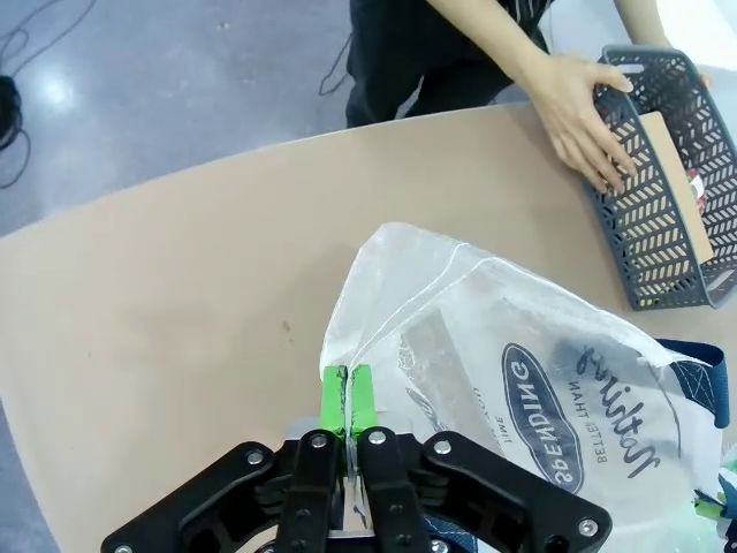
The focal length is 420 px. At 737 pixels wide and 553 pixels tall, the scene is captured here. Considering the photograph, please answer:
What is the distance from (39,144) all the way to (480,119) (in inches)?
62.73

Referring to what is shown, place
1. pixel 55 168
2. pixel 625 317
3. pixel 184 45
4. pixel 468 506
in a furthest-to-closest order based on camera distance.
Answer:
pixel 184 45, pixel 55 168, pixel 625 317, pixel 468 506

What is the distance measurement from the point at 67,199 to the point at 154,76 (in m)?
0.554

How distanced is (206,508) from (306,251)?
307mm

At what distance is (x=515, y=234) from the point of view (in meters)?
0.419

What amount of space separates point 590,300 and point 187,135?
131.9 cm

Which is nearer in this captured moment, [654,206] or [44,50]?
[654,206]

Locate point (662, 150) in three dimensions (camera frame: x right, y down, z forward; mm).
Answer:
(355, -159, 397)

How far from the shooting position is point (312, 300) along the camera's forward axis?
372 millimetres

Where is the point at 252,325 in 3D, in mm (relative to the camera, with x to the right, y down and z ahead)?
(-102, 38, 358)

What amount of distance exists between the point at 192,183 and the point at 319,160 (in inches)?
4.90

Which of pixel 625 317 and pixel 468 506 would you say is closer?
pixel 468 506

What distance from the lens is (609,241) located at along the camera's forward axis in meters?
0.415

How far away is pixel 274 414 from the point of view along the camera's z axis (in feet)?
1.148

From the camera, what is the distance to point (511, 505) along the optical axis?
0.266ft

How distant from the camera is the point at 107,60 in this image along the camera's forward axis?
1260mm

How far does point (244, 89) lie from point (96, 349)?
1.266 meters

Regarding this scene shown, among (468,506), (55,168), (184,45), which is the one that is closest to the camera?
(468,506)

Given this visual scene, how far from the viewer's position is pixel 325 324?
0.371 meters

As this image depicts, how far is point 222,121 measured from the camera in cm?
130.1

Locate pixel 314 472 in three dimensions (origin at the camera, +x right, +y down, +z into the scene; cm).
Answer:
(-1.3, 4.6, 9.2)

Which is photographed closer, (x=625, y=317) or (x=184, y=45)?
(x=625, y=317)

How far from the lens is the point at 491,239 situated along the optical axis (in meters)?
0.414
